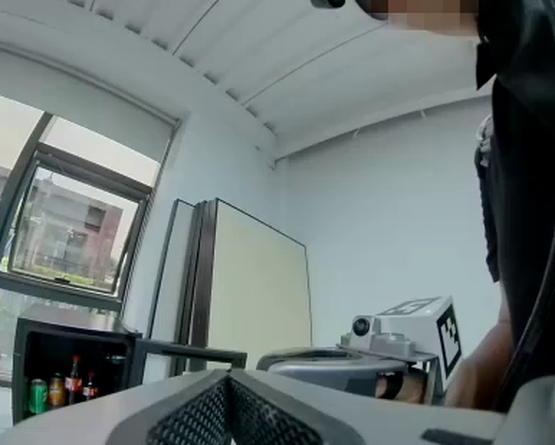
small black fridge pixel	<76, 334>
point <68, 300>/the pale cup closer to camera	Not in this picture.
